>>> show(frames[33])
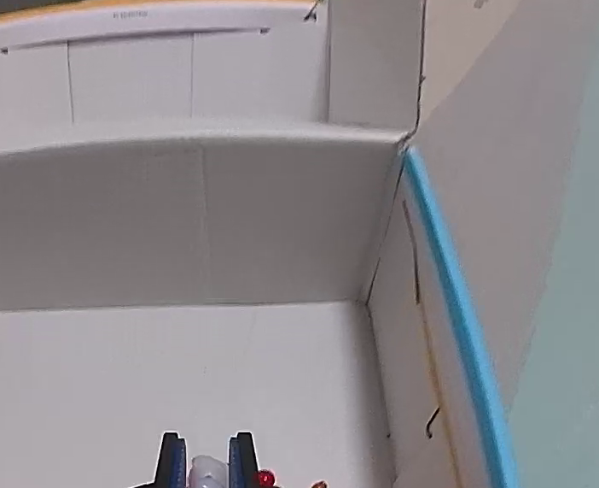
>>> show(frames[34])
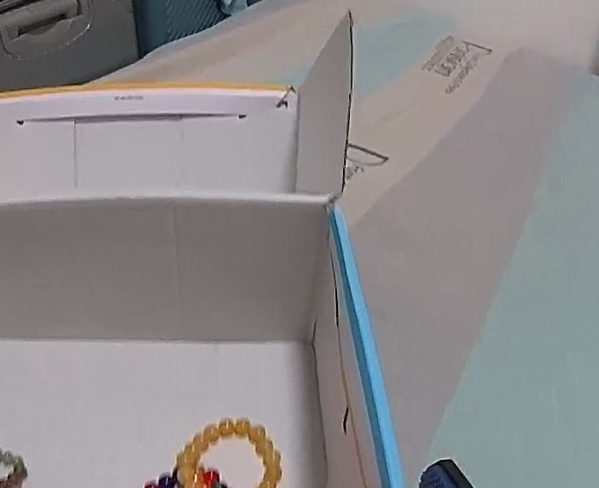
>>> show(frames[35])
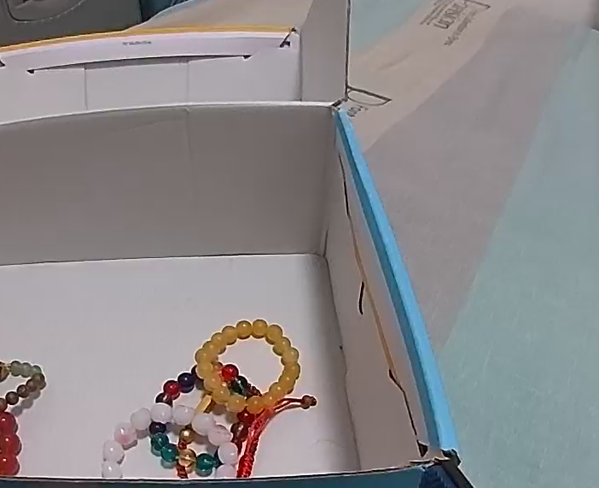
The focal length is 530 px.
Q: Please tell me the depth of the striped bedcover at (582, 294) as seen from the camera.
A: 15.0 in
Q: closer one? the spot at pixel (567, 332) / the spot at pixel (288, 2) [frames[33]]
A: the spot at pixel (567, 332)
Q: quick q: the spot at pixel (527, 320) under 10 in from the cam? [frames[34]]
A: no
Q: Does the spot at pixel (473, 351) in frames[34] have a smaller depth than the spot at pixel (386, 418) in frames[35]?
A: no
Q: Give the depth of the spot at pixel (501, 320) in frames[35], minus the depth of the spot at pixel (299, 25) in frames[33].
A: -3.2 in
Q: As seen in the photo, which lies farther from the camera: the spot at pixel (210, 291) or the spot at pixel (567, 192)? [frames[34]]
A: the spot at pixel (567, 192)
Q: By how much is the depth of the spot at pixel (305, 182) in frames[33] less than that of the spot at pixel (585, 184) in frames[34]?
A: 16.3 in
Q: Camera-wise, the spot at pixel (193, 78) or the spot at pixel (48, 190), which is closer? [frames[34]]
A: the spot at pixel (48, 190)
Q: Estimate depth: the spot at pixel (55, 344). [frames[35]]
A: 12.1 in
